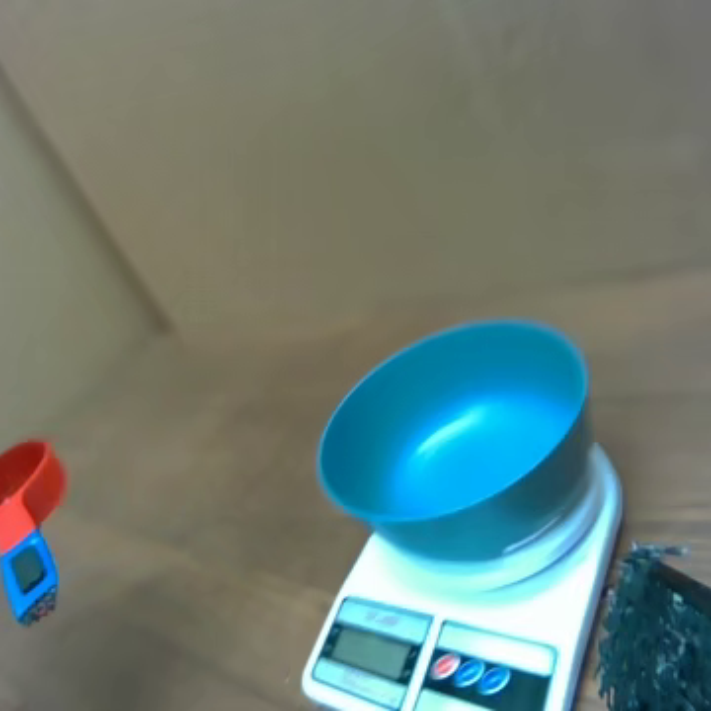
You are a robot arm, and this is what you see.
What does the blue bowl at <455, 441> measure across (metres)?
approx. 0.163 m
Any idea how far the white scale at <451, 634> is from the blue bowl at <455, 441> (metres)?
approx. 0.133 m
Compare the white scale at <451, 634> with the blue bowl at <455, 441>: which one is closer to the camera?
the white scale
